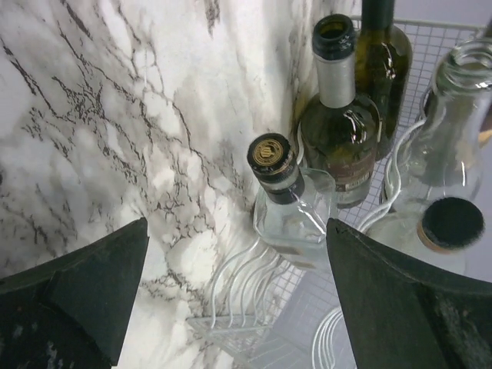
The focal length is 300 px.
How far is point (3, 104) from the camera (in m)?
0.10
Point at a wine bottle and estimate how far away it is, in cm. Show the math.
Position in the image: (340, 124)
Edges: (301, 116), (375, 106)
Span in the image = √((375 - 301)² + (116 - 106)²) = 75 px
Real span ≈ 6.7 cm
Distance = focal length × real span / span in the image = 300 × 6.7 / 75 = 26.8 cm
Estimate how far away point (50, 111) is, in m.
0.11
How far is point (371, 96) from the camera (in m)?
0.32
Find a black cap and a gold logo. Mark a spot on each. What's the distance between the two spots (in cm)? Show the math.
Black cap: pixel (334, 34), depth ≈ 19.6 cm
Gold logo: pixel (267, 154), depth ≈ 18.2 cm
Offset across the image ≈ 9.2 cm
Depth offset = 19.6 - 18.2 = 1.4 cm
Distance = √(offset across the image² + depth offset²) = √(9.2² + 1.4²) = 9.3 cm
